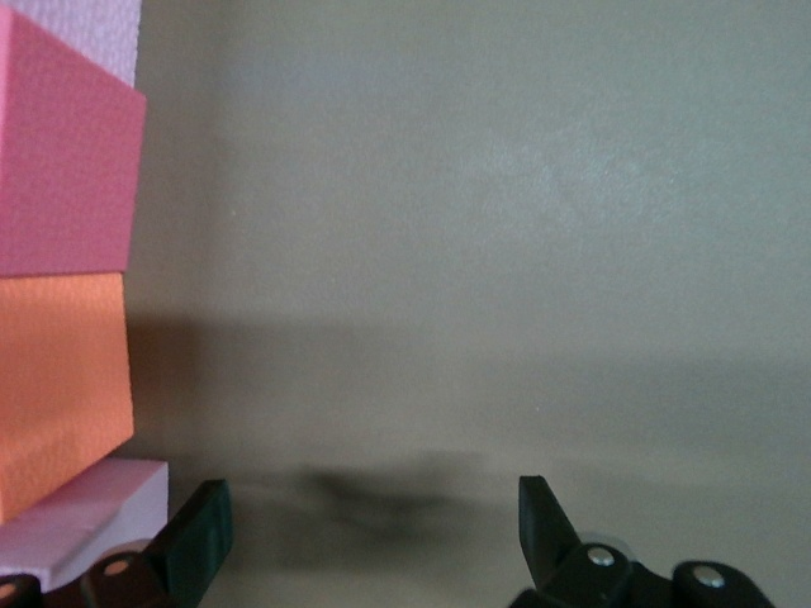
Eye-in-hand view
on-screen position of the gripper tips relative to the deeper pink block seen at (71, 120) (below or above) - below
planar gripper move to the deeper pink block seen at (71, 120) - 0.079 metres left, 0.112 metres up
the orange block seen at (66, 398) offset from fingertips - 0.088 metres left, 0.036 metres up, 0.019 metres back
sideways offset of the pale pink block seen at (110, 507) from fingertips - 0.080 metres left
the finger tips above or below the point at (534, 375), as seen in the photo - below
